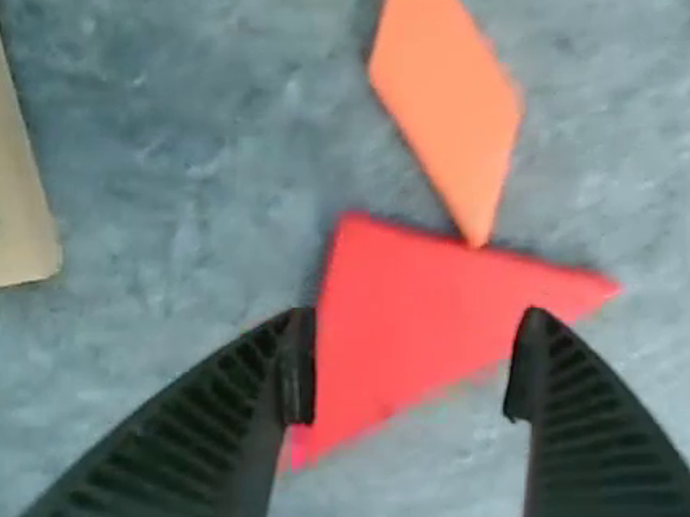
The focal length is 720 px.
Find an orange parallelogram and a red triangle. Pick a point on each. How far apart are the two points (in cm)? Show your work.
Orange parallelogram: at (448, 103), depth ~ 16.4 cm
Red triangle: at (424, 321), depth ~ 17.3 cm
Difference across the image ~ 5.1 cm
Depth difference = 17.3 - 16.4 = 0.9 cm
Distance = sqrt(difference across the image**2 + depth difference**2) = sqrt(5.1**2 + 0.9**2) = 5.2 cm
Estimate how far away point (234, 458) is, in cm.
9.0
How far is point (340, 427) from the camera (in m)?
0.181
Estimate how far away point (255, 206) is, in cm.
17.8
